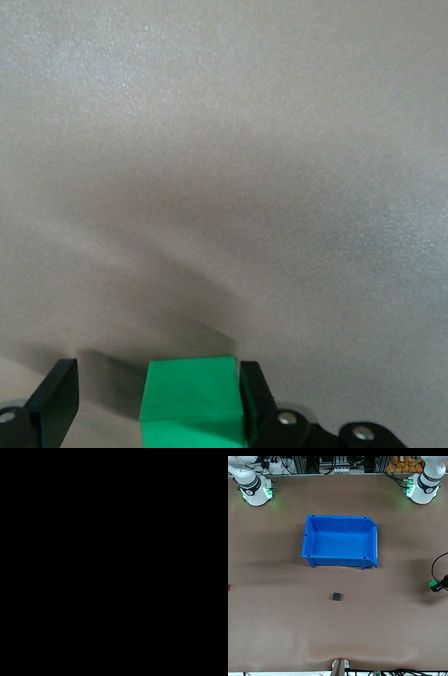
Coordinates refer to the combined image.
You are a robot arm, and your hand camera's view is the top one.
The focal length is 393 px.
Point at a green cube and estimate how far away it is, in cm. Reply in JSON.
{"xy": [192, 416], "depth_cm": 12.2}
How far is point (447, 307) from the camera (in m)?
0.146
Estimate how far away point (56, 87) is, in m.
0.133
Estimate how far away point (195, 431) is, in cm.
12.1
